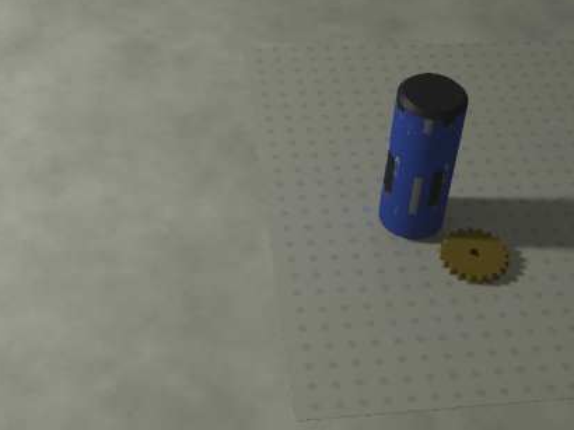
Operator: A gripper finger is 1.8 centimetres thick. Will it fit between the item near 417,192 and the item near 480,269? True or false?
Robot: false
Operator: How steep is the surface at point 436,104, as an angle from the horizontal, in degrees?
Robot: 1 deg
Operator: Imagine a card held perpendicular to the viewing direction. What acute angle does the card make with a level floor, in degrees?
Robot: 45 deg
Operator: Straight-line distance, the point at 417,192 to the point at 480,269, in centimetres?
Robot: 7.9 centimetres
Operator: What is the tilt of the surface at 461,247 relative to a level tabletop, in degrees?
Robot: 0 deg
